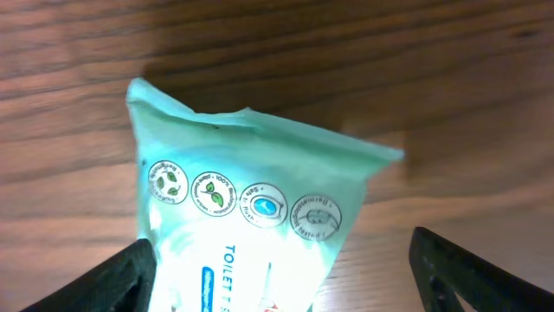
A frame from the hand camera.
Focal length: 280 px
### Please state the horizontal and vertical adjustment that aligns the gripper's axis with the pale green packet located at <253, 183>.
Left: 0.7 centimetres, up: 2.5 centimetres.

### Approach-axis distance from fingertips to the pale green packet located at <253, 183>, please.
0.7 centimetres.

